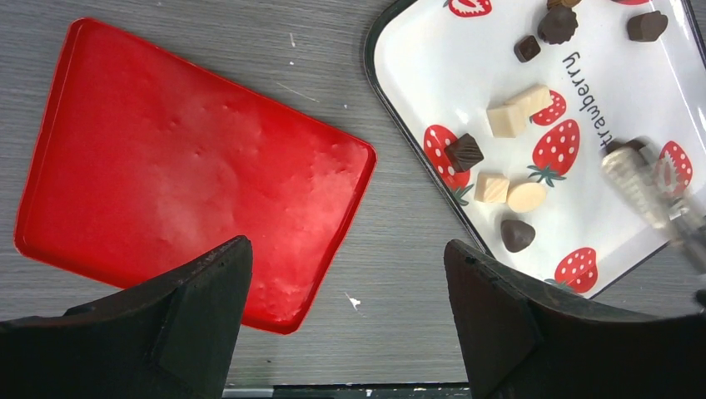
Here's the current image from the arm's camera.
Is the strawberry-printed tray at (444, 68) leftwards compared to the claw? No
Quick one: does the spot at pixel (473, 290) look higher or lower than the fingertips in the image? Lower
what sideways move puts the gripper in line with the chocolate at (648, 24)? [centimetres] 25.6 right
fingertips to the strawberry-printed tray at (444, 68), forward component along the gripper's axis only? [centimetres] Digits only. 20.3
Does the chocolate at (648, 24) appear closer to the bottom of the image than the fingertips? No
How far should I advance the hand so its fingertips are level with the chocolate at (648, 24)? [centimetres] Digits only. 23.1
